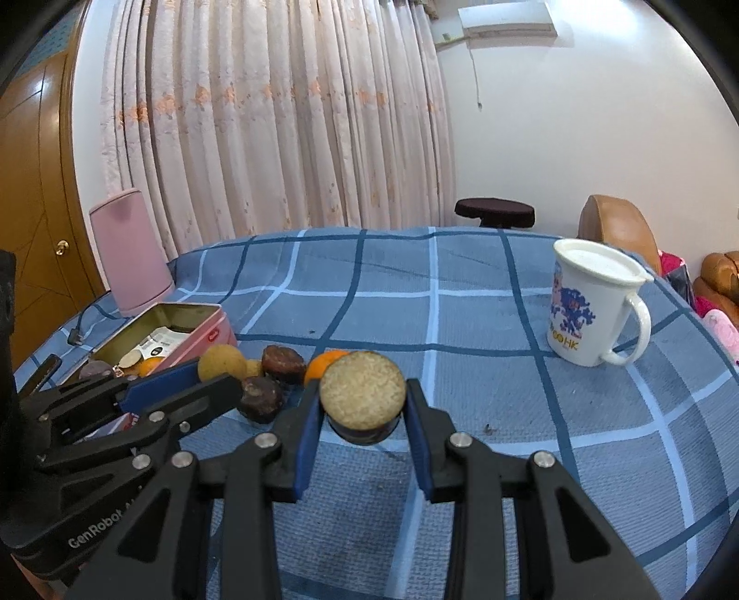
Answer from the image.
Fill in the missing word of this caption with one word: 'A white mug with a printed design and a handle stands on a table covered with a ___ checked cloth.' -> Blue
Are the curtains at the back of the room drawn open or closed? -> The curtains are drawn closed.
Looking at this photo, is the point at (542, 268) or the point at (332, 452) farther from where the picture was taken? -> the point at (542, 268)
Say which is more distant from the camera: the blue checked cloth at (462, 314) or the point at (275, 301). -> the point at (275, 301)
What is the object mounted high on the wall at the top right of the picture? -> A white air conditioner
